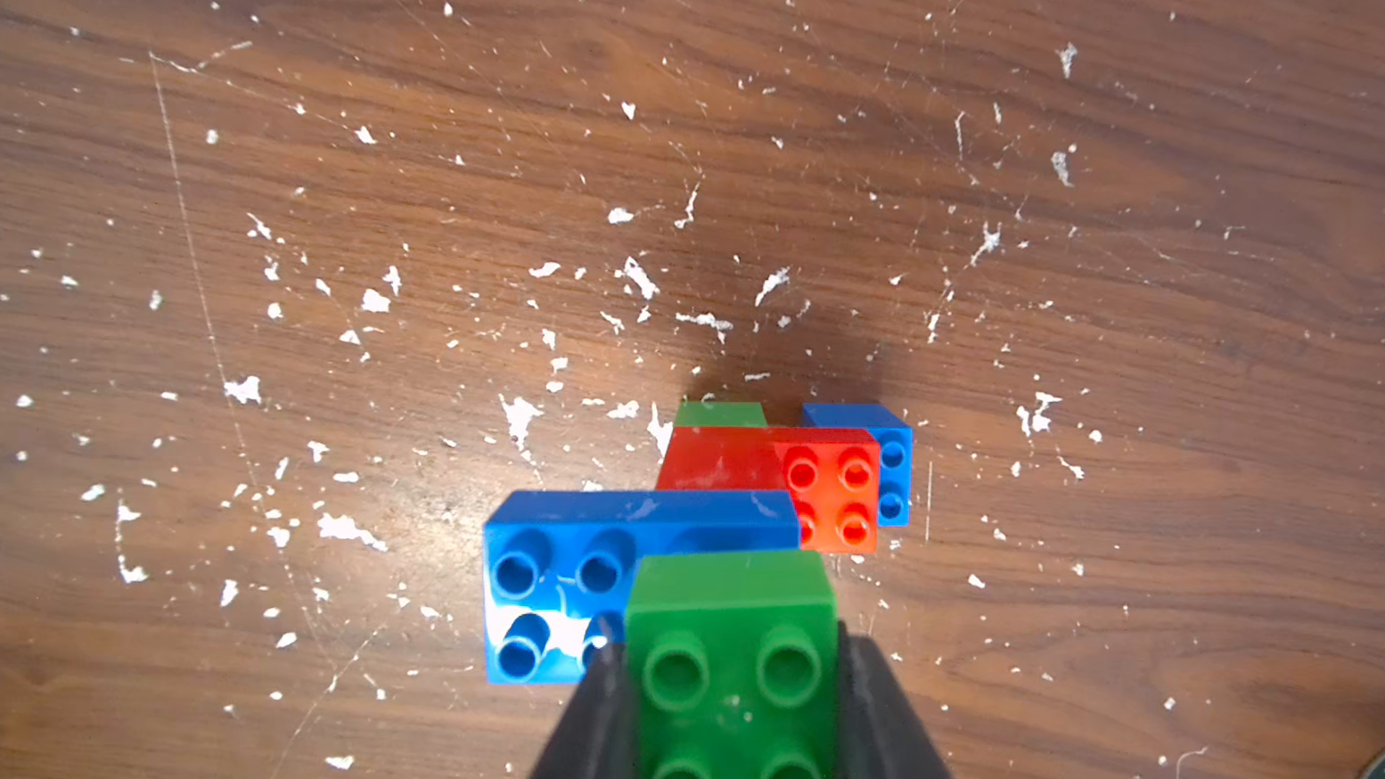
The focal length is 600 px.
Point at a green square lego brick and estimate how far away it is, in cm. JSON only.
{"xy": [727, 619], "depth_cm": 8.7}
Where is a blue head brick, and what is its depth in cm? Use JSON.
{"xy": [567, 545], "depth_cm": 11.8}
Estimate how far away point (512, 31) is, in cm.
22.0
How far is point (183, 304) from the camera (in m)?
0.226
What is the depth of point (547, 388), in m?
0.231
